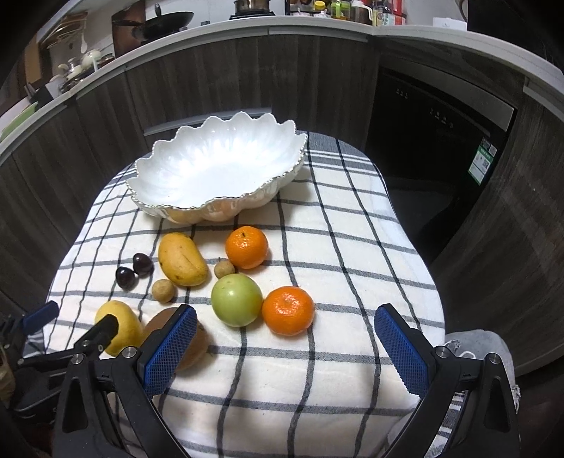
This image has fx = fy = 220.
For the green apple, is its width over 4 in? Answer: no
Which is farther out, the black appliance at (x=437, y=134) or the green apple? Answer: the black appliance
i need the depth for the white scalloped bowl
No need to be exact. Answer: 14 in
